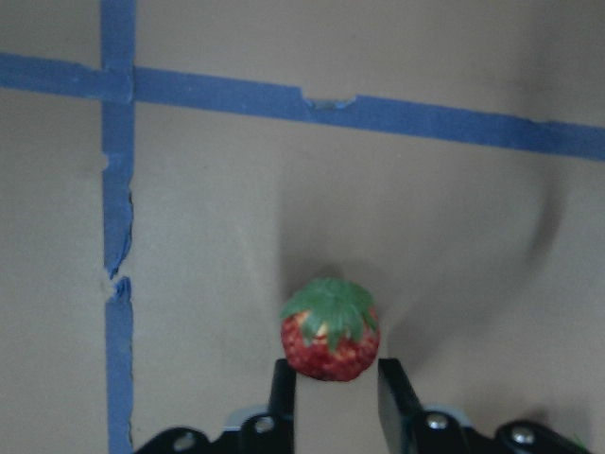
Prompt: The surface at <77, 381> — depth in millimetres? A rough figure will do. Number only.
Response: 164

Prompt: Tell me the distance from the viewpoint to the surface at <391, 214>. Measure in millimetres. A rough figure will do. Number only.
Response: 143

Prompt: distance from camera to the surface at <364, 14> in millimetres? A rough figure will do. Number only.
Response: 124

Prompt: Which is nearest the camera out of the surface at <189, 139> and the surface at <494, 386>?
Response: surface at <189, 139>

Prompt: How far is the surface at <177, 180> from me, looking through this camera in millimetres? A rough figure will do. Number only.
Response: 140

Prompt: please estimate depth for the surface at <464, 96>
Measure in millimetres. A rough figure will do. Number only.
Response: 132

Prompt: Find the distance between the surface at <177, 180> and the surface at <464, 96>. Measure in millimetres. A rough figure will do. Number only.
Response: 92

